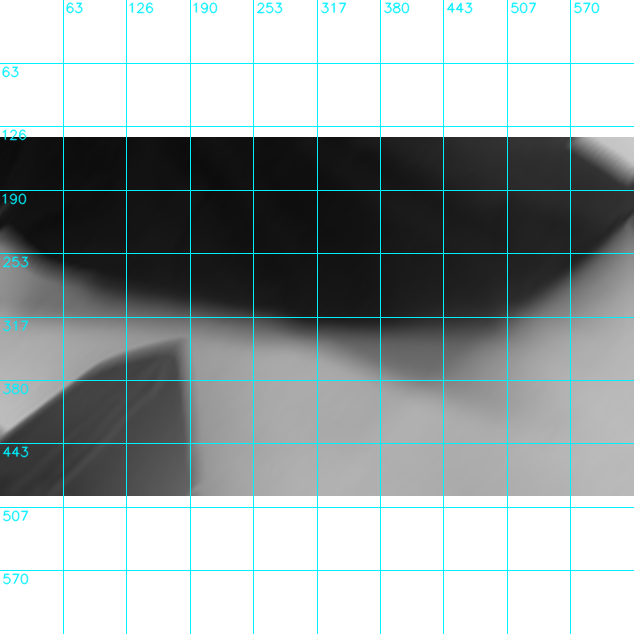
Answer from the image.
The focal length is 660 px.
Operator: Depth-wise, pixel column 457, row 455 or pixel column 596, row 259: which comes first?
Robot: Between pixel column 457, row 455 and pixel column 596, row 259, the one that comes first in depth is pixel column 457, row 455.
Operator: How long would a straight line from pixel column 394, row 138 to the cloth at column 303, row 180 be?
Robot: The Euclidean distance from pixel column 394, row 138 to the cloth at column 303, row 180 measures 3.7 cm.
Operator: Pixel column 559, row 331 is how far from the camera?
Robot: In camera coordinates, pixel column 559, row 331 has a depth of 21.6 cm.
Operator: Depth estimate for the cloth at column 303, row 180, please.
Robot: The cloth at column 303, row 180 has a depth from the camera of 22.6 cm.
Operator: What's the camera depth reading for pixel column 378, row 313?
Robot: The distance between the lens and pixel column 378, row 313 is 22.5 cm.
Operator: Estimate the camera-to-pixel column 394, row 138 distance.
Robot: The range from the camera to pixel column 394, row 138 is 23.4 cm.
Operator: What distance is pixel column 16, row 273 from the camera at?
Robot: The distance between the lens and pixel column 16, row 273 is 25.3 cm.
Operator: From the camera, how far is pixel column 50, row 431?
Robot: Pixel column 50, row 431 has a depth from the camera of 7.1 cm.
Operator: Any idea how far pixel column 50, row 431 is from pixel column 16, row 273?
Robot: Pixel column 50, row 431 and pixel column 16, row 273 sit about 19.9 cm from each other.
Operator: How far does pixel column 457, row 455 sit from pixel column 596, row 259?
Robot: The straight-line distance between pixel column 596, row 259 and pixel column 457, row 455 is 12.4 cm.
